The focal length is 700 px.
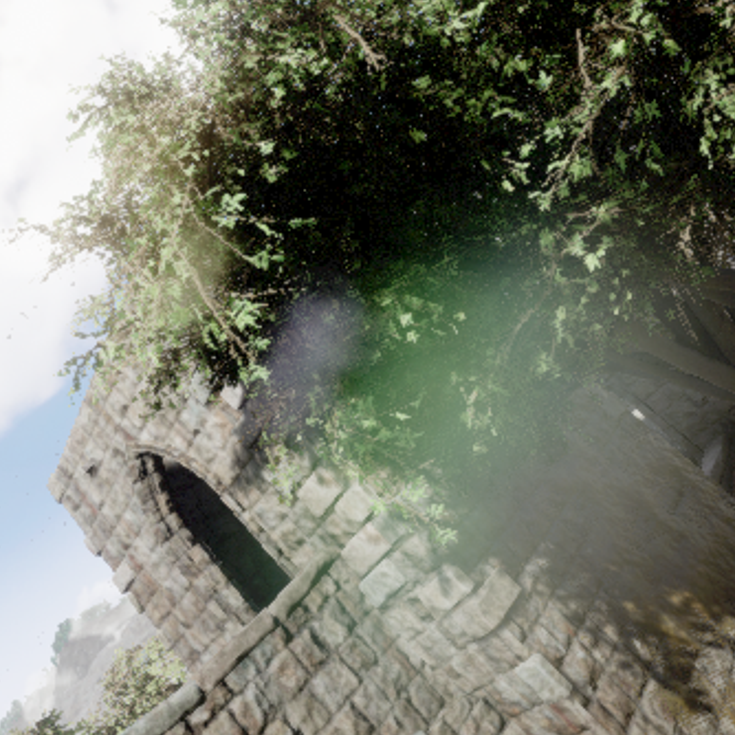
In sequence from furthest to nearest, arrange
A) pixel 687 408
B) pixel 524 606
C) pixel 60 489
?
pixel 687 408 → pixel 60 489 → pixel 524 606

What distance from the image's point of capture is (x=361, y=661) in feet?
27.9

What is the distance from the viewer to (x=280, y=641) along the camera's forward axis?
8.08 meters

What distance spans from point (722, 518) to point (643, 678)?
408 cm

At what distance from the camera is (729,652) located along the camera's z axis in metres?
9.91

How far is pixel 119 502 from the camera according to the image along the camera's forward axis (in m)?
11.5

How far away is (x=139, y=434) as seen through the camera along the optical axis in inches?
416

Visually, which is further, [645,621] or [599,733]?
[645,621]

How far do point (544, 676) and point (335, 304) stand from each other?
189 inches

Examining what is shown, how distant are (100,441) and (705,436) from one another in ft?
43.4

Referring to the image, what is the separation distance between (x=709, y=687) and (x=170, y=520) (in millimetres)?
7316

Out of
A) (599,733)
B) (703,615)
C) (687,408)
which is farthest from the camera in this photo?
(687,408)

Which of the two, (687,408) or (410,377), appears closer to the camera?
(410,377)

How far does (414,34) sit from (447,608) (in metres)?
6.15

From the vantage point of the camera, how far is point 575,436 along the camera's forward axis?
11.5 meters

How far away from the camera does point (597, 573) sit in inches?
379

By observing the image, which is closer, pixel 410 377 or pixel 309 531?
pixel 410 377

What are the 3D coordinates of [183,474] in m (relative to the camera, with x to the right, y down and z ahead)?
(-3.83, 2.16, 14.08)

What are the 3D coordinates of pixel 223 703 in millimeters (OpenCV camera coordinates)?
(-1536, 3397, 7290)

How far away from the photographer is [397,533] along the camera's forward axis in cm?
842

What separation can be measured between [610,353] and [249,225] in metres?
4.48

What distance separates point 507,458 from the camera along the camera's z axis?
33.8ft

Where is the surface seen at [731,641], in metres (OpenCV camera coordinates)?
(4.35, 3.35, 10.06)
